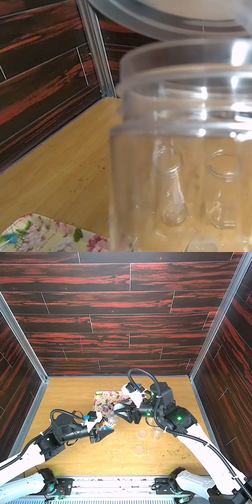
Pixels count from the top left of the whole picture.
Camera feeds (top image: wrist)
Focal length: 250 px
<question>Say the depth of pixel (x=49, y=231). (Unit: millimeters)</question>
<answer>approximately 481 mm</answer>
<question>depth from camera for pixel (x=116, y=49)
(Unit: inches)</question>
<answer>approximately 32.3 in</answer>
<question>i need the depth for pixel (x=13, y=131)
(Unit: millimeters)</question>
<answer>approximately 683 mm</answer>
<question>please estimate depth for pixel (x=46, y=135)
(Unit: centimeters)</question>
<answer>approximately 75.5 cm</answer>
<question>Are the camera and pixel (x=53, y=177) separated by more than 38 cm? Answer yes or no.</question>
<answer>yes</answer>
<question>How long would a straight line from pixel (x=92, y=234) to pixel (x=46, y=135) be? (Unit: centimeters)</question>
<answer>approximately 37.4 cm</answer>
